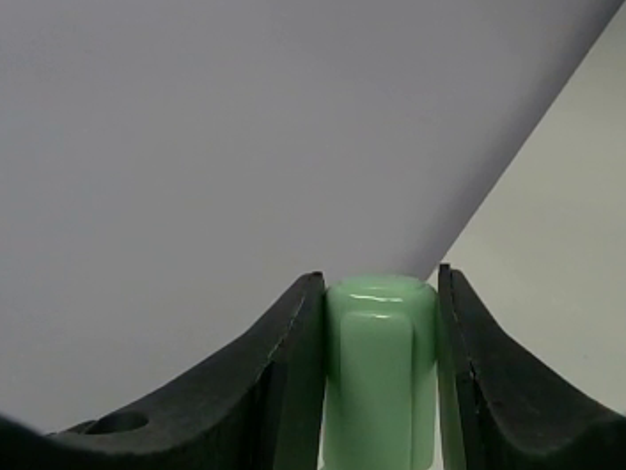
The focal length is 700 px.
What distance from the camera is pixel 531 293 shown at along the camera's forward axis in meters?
0.51

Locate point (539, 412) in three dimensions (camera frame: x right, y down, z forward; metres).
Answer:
(0.025, 0.020, 0.076)

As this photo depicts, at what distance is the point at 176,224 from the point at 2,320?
0.434 ft

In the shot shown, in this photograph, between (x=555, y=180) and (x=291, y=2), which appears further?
(x=555, y=180)

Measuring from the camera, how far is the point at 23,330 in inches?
20.69

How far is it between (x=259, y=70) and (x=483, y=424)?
0.47 meters

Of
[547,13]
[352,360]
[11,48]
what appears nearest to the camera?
[352,360]

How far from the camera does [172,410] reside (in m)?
0.08

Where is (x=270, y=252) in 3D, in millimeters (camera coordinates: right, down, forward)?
(-33, 14, 575)

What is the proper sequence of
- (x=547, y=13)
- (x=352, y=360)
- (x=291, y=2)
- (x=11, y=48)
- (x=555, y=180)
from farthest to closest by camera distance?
(x=547, y=13) > (x=555, y=180) > (x=291, y=2) > (x=11, y=48) > (x=352, y=360)

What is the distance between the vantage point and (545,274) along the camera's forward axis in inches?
20.17

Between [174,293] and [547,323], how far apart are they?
280 millimetres

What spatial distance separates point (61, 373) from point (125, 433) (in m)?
0.51

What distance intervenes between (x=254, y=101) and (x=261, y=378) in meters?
0.45

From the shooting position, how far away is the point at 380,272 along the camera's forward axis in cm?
61.9

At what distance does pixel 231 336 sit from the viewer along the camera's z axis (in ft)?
1.93

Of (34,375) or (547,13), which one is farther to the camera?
(547,13)

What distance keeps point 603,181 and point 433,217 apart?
159mm

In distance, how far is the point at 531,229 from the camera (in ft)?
1.79

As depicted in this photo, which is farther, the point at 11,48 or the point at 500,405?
the point at 11,48

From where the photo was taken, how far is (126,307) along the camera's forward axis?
548 mm

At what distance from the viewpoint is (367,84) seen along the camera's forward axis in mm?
558

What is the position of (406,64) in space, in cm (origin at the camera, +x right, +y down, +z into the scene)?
(7.7, -14.0, 56.5)
